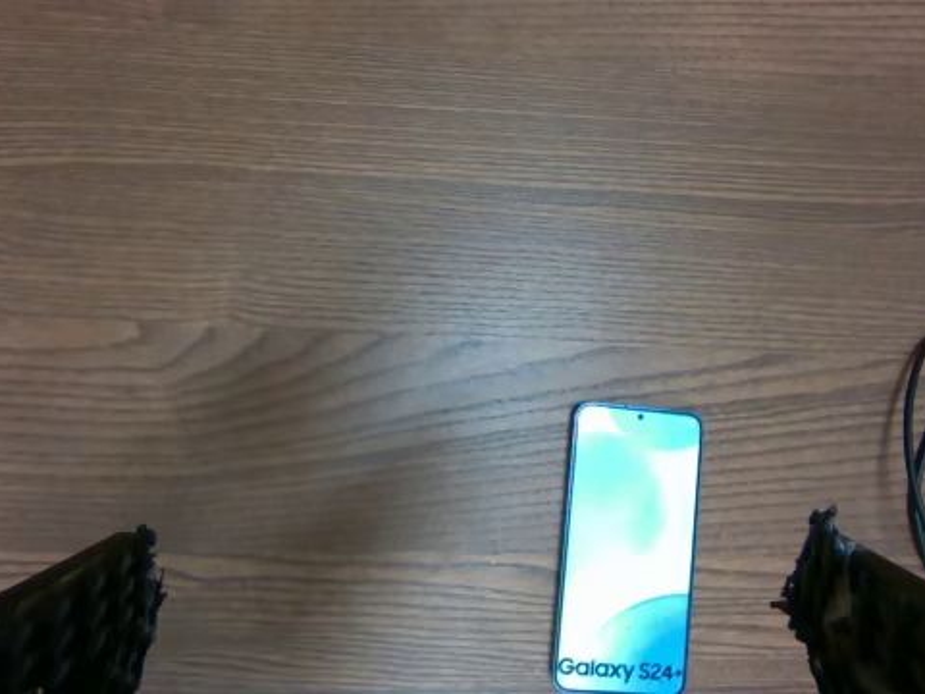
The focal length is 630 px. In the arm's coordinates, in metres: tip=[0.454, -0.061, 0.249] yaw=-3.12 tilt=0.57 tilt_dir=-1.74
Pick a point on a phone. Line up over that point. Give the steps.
Phone: pixel (636, 444)
Spot straight below the gripper: (397, 456)
Offset right in the picture ~ 0.133 m
Offset up in the picture ~ 0.007 m
Picture right, in the arm's axes = (cos(yaw), sin(yaw)) = (cos(-3.12), sin(-3.12)) = (-1.000, -0.022)
Picture up, in the arm's axes = (-sin(yaw), cos(yaw)) = (0.022, -1.000)
Move = offset right * picture right + offset up * picture up = 0.133 * (-1.000, -0.022) + 0.007 * (0.022, -1.000) = (-0.133, -0.010) m
Target = tip + move = (0.454, -0.061) + (-0.133, -0.010) = (0.321, -0.071) m
Distance to move = sqrt((-0.133)**2 + (-0.010)**2) = 0.133 m
Lined up already (within 0.02 m)? 0.133 >= 0.02, so no
